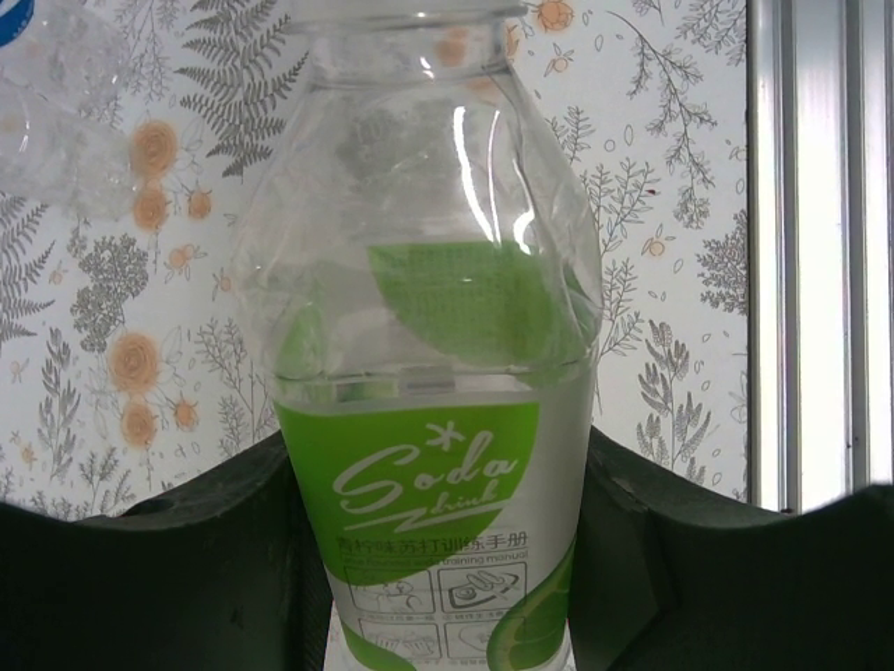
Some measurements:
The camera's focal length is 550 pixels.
3.2 inches wide hole, the green label near (426, 475) pass or not
Return a boolean.
true
depth from camera for the green label near (426, 475)
[inches] Tell me briefly.
About 3 inches from the camera.
